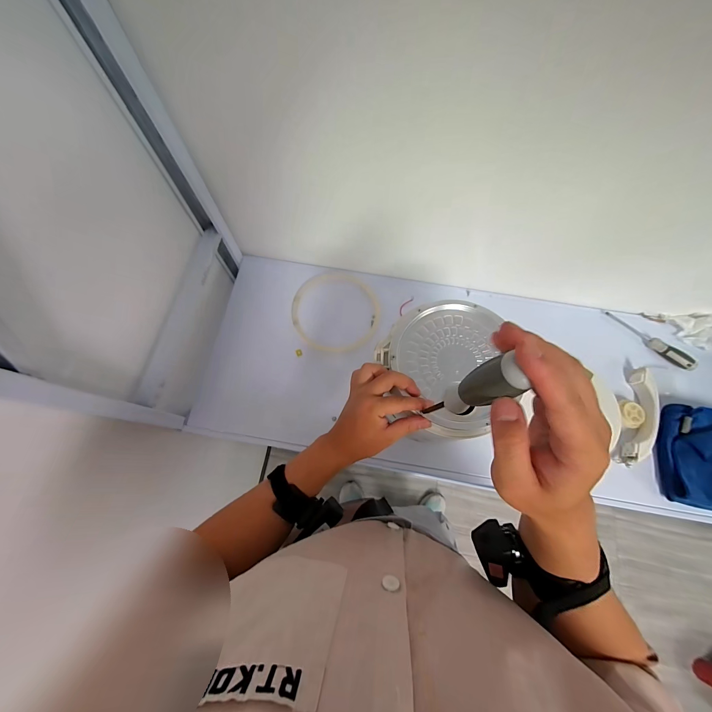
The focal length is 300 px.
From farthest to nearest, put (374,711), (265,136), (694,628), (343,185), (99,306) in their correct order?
(694,628) > (343,185) > (265,136) > (99,306) > (374,711)

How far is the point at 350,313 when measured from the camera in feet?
2.16

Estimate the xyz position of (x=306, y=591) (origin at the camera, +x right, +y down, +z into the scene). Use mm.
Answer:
(-41, 195, 250)

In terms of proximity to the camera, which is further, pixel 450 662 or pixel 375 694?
pixel 450 662

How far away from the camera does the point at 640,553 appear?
1431mm

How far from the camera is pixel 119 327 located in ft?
1.50

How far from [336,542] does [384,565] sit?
0.196 feet

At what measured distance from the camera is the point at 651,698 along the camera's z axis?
24.9cm

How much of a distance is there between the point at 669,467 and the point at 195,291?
0.96 m

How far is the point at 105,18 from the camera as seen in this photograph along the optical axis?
316 mm

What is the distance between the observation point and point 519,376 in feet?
0.63

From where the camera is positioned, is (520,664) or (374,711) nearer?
(374,711)

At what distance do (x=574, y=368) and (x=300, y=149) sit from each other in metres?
0.61

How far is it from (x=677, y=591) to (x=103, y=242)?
7.738 feet

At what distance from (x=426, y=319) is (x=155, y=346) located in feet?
1.54

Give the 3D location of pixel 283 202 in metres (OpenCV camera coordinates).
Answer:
(-0.149, -0.317, 0.625)

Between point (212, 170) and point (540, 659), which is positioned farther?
point (212, 170)

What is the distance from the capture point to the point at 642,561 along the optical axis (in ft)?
4.69

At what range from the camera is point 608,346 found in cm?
65.9

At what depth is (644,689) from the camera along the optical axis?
0.25 metres

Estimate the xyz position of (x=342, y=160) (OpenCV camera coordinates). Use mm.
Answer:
(-28, -400, 619)

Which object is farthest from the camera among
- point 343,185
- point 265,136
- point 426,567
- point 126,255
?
point 343,185

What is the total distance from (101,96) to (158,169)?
10.6 centimetres
